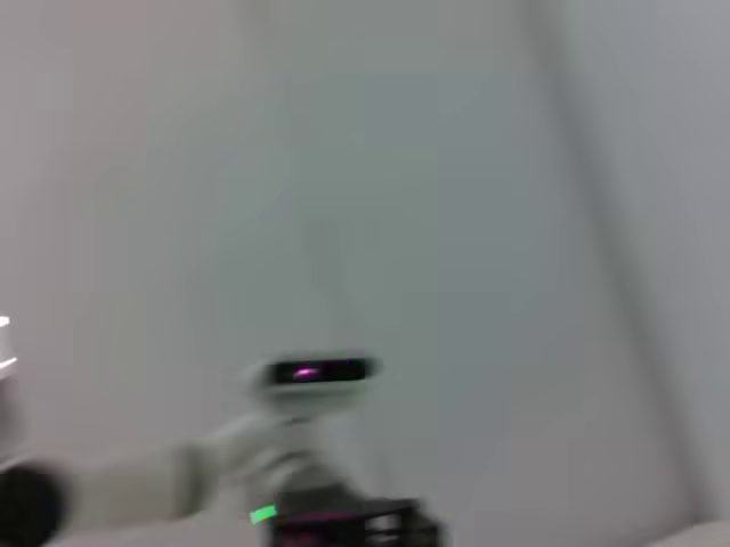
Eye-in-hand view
Input: camera to the spot at pixel (290, 50) distance pls
I need it in cm. Digits only.
Output: 86.6
Input: I want to know how far the spot at pixel (46, 196) is from the camera. I need it in cm. Digits only.
Output: 82.1
Input: Find the distance between the spot at pixel (245, 173) and the camera. I need it in cm. Digits only.
Output: 84.1
Input: I want to know how far the spot at pixel (283, 343) is from the camera. I need it in cm. Digits only.
Output: 81.8
Input: Can you tell how far the spot at pixel (459, 495) is from the camera? I need it in cm. Digits only.
Output: 81.7
